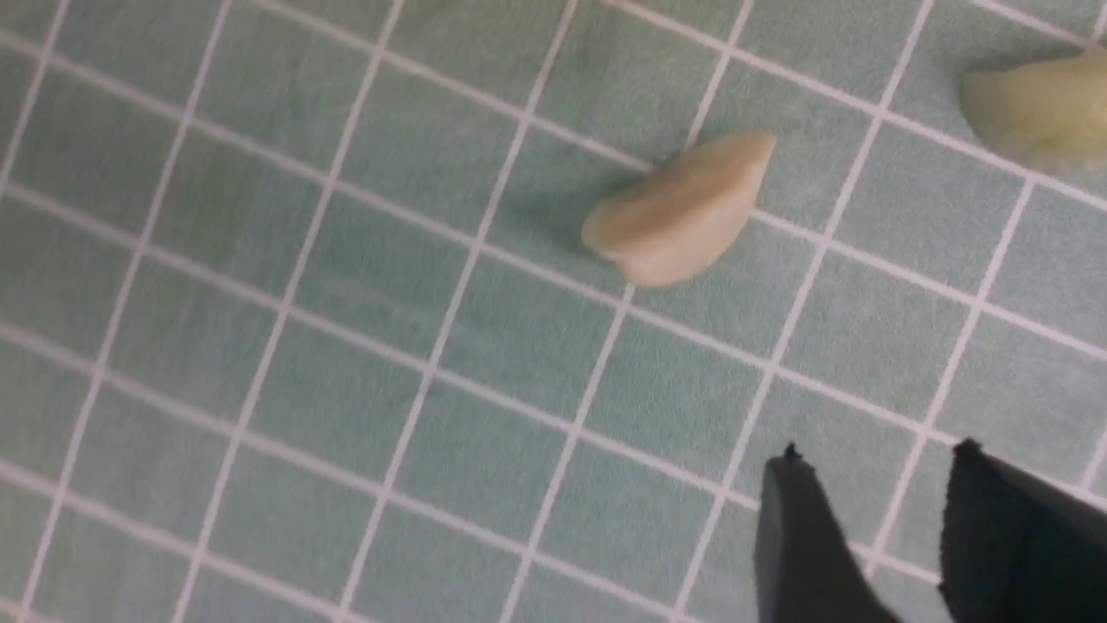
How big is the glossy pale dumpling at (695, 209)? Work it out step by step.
Actual size: about 5.1 cm
Edge pixels: (612, 260), (766, 167)
Size in pixels = sqrt((766 - 612)^2 + (260 - 167)^2) = 180 px
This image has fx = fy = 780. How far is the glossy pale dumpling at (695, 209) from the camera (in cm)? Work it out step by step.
Distance from the camera = focal length * actual size / size in pixels = 780 * 5.1 / 180 = 22.1 cm
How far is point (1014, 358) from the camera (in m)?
0.232
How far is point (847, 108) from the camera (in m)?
0.231
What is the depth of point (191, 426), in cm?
24.6
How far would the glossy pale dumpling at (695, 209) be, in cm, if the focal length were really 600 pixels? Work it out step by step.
Distance from the camera = focal length * actual size / size in pixels = 600 * 5.1 / 180 = 17.0 cm
